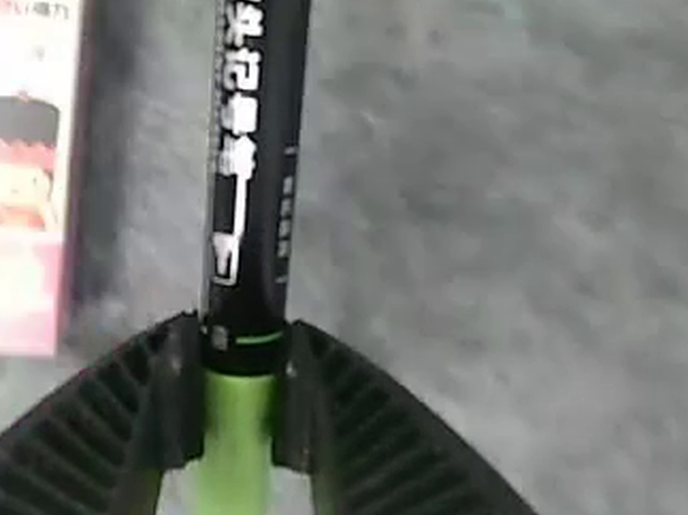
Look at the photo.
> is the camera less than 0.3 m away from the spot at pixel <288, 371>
Yes
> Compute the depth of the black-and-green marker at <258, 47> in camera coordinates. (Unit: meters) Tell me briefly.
Close to 0.112 m.
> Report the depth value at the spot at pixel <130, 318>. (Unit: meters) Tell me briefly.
Maybe 0.148 m.
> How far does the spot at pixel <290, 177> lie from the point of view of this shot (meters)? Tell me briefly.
Roughly 0.121 m from the viewpoint.
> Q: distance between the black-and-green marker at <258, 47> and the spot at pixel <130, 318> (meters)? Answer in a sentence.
It's about 0.055 m.
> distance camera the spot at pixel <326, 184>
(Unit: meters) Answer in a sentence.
It's about 0.144 m away.
